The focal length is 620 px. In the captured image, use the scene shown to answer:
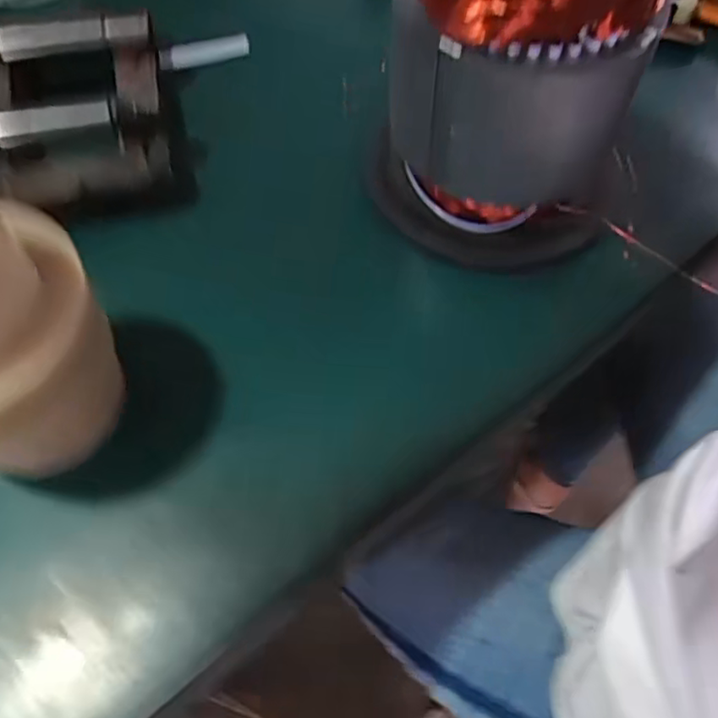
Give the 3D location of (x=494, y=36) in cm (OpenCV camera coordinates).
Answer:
(7.0, -16.5, 30.9)

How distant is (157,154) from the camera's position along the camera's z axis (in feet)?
1.456

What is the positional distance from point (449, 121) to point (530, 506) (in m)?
0.786

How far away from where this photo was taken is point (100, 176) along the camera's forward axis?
1.412 ft

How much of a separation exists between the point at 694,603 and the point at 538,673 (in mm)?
255

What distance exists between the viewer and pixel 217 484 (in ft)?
1.192

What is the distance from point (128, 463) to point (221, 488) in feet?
0.191

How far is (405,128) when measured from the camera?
407mm

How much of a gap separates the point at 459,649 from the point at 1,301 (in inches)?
16.71

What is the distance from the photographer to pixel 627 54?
323mm

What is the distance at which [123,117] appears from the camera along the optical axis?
1.419 feet

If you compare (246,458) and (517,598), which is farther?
(517,598)

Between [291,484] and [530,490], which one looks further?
[530,490]

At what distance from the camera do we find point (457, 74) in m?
0.334

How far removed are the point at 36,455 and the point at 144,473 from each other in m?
0.056

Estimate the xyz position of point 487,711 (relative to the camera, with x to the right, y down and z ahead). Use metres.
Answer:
(0.103, 0.280, 0.492)

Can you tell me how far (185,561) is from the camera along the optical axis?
342 mm

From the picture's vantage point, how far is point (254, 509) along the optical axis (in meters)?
0.354

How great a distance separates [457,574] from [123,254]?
376 millimetres

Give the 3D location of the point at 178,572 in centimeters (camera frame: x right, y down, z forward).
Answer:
(-9.5, 11.4, 34.0)

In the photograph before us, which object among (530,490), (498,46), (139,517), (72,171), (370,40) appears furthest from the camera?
(530,490)

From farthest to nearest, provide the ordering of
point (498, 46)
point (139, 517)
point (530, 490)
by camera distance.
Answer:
1. point (530, 490)
2. point (139, 517)
3. point (498, 46)

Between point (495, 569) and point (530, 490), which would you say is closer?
point (495, 569)
